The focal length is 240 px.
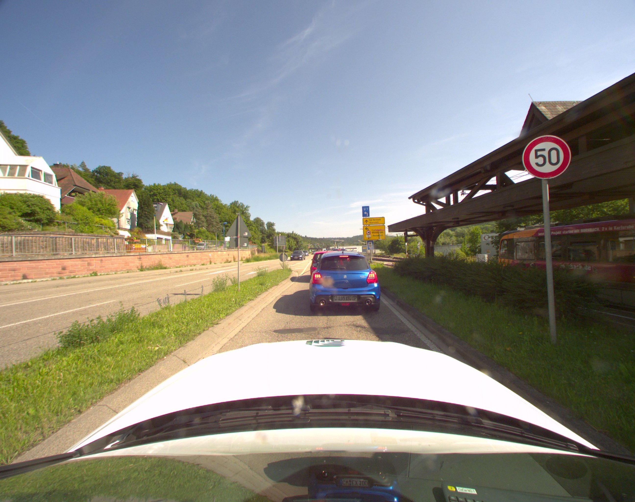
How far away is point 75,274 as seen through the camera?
13.6m

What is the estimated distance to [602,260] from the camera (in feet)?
39.8

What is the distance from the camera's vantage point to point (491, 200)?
21.6 ft

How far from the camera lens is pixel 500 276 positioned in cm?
565

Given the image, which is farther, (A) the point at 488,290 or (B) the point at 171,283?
(B) the point at 171,283

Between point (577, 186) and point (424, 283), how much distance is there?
5.21 meters

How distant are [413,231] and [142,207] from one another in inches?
2319

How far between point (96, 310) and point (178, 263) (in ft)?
52.9

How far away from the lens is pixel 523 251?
654 inches

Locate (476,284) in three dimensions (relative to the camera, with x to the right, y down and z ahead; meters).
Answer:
(3.93, 0.88, 6.05)

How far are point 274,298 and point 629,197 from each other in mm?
9731

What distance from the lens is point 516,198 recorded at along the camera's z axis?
227 inches

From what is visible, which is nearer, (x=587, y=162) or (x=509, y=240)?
(x=587, y=162)

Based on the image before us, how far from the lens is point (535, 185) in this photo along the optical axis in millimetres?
5285

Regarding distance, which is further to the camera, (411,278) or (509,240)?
(509,240)

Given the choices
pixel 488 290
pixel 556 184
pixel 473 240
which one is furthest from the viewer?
pixel 473 240

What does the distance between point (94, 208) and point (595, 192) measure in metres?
37.5

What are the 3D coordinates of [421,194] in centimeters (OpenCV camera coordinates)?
(523, -290, 1254)

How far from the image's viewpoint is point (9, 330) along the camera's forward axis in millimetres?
4819

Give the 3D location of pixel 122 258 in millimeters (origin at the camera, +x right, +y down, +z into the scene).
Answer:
(-13635, 604, 16203)

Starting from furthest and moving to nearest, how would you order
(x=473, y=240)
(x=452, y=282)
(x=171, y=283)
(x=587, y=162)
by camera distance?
(x=473, y=240), (x=171, y=283), (x=452, y=282), (x=587, y=162)

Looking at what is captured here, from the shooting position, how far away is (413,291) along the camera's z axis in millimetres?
7109

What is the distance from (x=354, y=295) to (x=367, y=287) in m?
0.35
